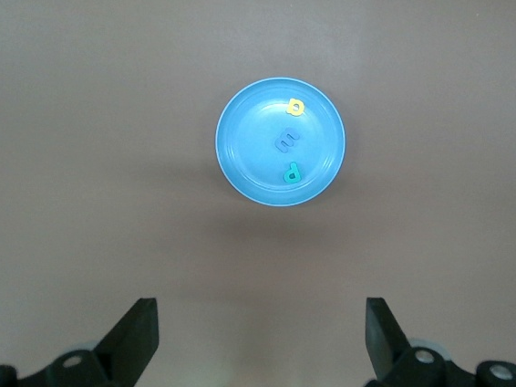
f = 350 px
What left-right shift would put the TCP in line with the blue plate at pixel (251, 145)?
Left: 1.7 inches.
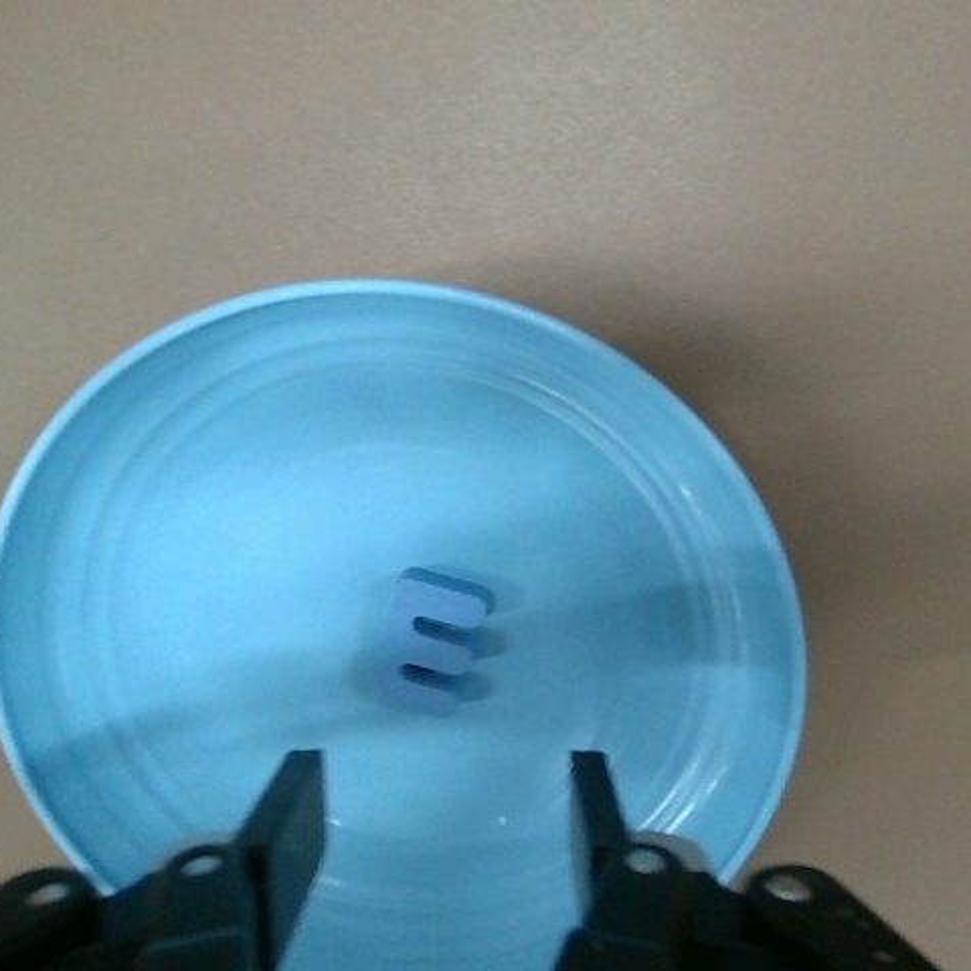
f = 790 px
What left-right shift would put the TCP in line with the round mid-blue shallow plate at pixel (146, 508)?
Left: 3.0 inches.
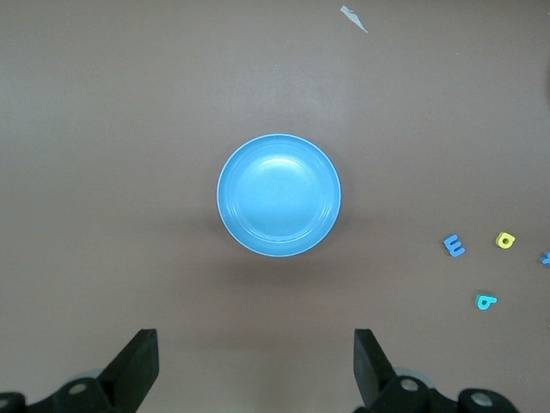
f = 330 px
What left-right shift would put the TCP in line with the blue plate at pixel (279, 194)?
Right: 0.5 inches.
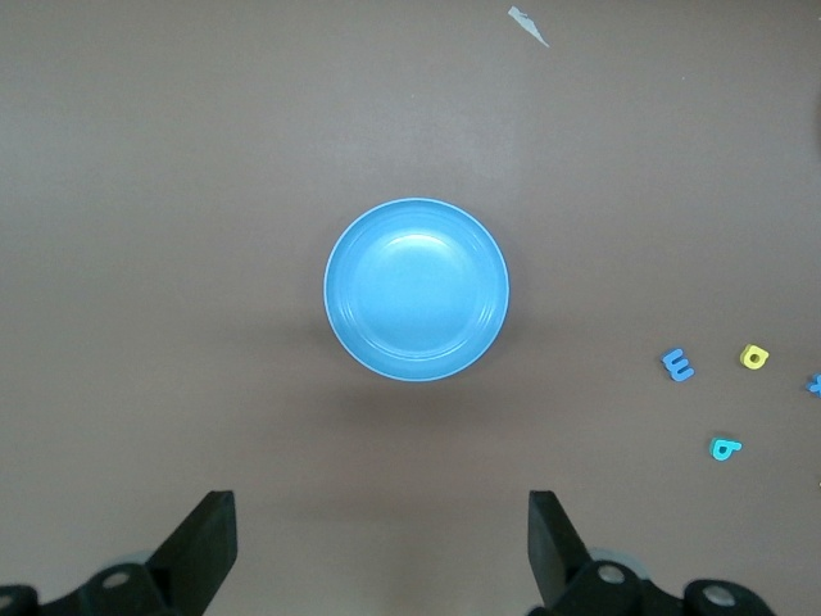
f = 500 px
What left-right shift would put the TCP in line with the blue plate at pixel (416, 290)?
Right: 0.5 inches.
